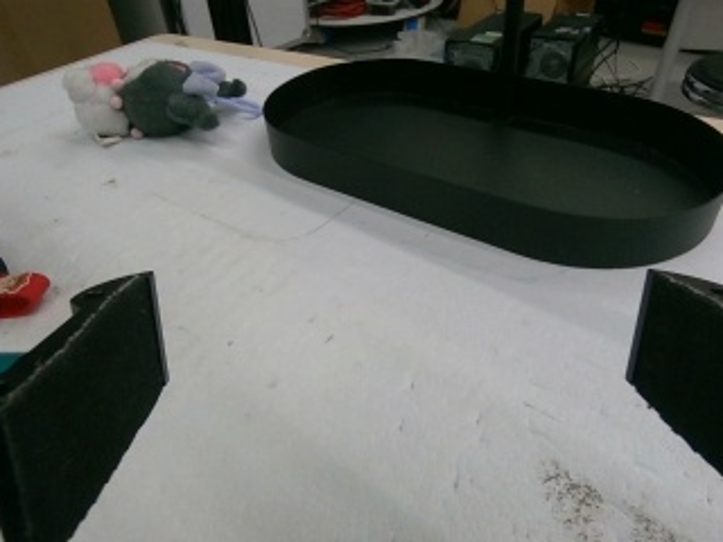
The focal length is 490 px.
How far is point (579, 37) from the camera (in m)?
1.457
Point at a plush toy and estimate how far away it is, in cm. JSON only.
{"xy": [91, 82], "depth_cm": 38.0}
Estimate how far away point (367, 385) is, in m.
0.196
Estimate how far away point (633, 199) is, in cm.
27.8
